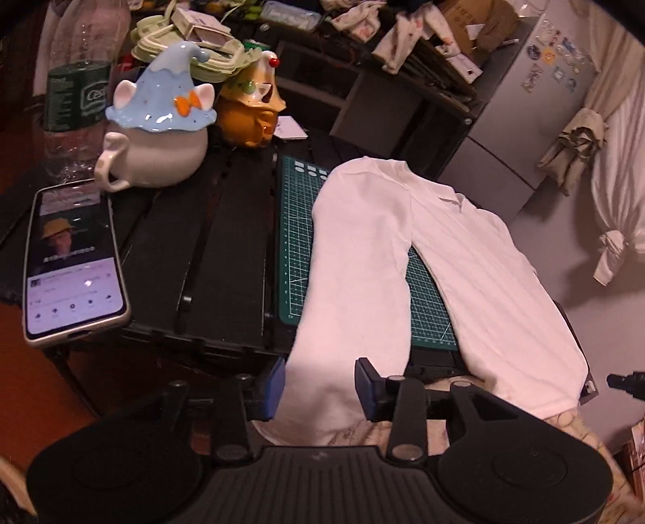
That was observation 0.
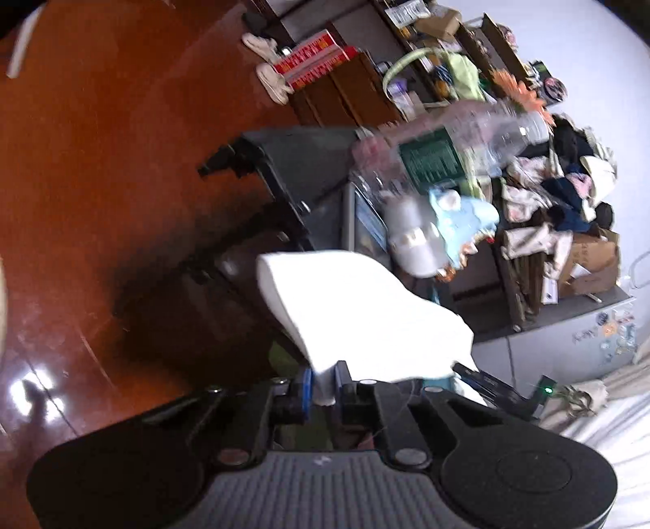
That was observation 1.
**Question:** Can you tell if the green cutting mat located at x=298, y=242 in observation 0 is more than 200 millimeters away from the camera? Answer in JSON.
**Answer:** {"value": true}

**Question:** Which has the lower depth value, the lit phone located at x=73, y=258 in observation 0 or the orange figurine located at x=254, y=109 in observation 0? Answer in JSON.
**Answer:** {"value": "lit phone"}

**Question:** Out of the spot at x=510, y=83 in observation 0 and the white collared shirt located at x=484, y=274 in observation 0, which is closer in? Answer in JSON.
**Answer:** {"value": "white collared shirt located at x=484, y=274 in observation 0"}

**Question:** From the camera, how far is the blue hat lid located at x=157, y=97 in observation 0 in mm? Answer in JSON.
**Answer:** {"value_mm": 170}

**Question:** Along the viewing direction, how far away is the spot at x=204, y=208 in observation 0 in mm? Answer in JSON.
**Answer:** {"value_mm": 248}

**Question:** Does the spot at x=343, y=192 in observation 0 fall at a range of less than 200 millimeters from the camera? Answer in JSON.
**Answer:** {"value": false}

